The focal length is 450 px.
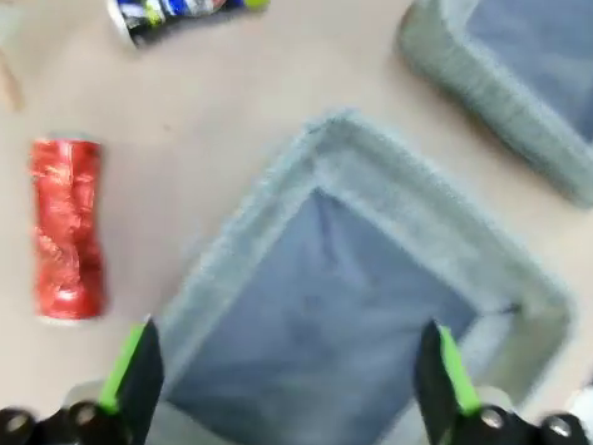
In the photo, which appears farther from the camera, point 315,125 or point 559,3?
point 559,3

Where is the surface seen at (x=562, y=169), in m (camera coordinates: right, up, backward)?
(0.201, 0.039, -0.302)

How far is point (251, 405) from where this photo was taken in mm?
328

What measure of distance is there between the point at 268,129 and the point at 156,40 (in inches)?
4.42

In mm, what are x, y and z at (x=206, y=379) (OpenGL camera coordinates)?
(-66, -118, -323)

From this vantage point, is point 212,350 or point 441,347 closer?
point 441,347

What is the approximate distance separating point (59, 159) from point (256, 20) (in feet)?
0.58

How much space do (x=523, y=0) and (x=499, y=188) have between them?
17.3cm

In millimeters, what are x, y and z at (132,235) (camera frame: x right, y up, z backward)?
(-121, -9, -322)

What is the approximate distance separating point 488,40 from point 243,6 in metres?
0.20

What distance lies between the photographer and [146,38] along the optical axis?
0.962 feet

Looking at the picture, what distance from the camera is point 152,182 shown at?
0.32 meters

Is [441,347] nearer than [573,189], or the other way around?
[441,347]

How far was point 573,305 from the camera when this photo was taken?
0.26 m

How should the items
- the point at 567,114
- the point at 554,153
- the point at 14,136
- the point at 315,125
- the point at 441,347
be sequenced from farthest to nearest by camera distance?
the point at 567,114 > the point at 14,136 > the point at 554,153 > the point at 315,125 > the point at 441,347

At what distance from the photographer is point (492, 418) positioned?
0.10 m

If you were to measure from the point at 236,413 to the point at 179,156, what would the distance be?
0.653 feet

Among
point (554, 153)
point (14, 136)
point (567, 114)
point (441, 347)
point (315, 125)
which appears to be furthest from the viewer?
point (567, 114)

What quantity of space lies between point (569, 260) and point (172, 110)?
1.146 ft

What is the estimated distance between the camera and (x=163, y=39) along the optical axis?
319 millimetres

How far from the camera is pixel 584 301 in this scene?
349 mm

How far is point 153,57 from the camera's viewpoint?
319 mm

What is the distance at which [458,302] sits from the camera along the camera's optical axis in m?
0.33
